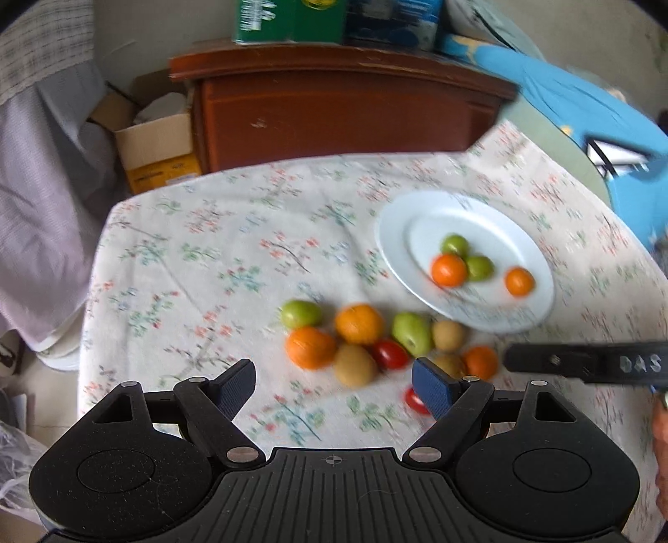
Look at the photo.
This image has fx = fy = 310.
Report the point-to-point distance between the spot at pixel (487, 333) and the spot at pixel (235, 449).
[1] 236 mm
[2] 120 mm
1
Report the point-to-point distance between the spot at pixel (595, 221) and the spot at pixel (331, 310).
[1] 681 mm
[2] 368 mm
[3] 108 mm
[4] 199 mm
2
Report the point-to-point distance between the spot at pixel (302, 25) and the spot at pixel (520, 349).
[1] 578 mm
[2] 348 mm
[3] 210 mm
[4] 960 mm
2
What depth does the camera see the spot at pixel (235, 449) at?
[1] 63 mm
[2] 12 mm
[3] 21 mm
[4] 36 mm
1
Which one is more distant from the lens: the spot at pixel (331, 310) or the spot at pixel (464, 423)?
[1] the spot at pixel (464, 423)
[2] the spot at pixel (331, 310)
2
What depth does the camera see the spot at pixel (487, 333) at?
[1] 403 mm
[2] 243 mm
2
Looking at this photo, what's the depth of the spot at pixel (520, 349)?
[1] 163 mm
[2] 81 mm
1
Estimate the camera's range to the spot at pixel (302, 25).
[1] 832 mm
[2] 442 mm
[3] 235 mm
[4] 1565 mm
3
